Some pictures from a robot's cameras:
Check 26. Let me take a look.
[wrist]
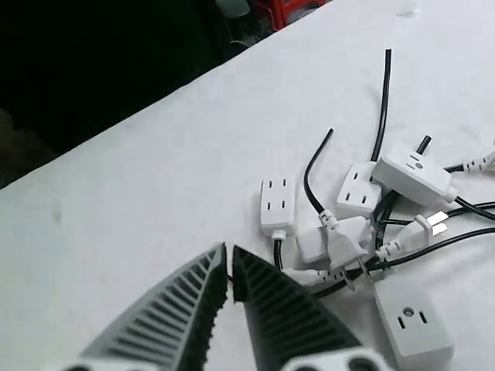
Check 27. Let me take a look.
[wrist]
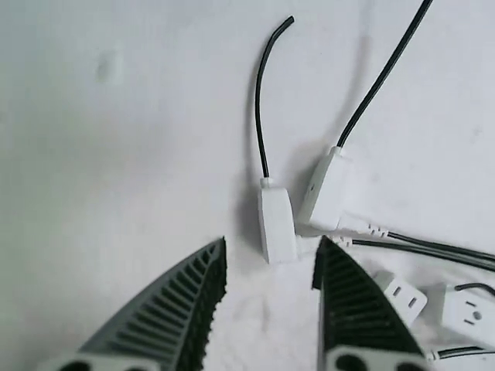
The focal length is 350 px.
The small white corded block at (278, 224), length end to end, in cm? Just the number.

4.9

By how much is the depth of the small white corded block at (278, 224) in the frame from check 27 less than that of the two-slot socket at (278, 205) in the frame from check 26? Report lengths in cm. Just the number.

5.7

